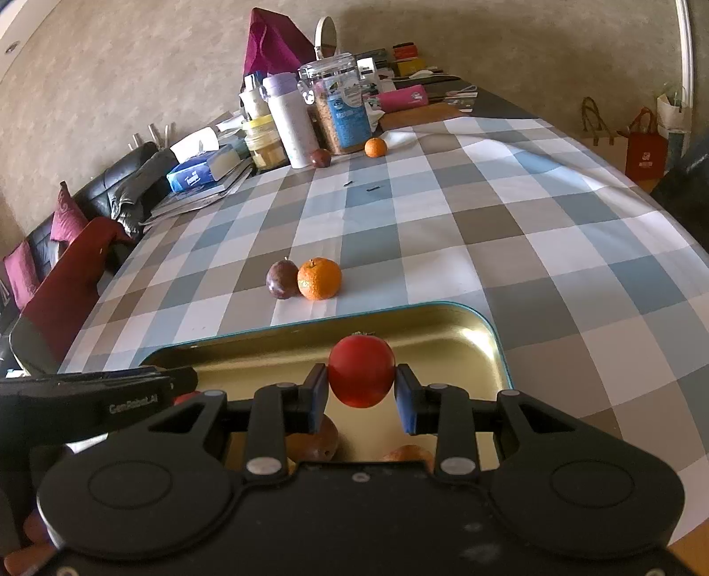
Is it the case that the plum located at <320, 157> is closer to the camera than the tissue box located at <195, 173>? Yes.
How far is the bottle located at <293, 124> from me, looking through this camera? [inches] Around 21.2 in.
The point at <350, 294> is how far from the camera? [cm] Around 29.9 cm.
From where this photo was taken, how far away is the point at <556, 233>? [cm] Around 28.7 cm.
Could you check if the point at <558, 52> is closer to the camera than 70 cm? No.
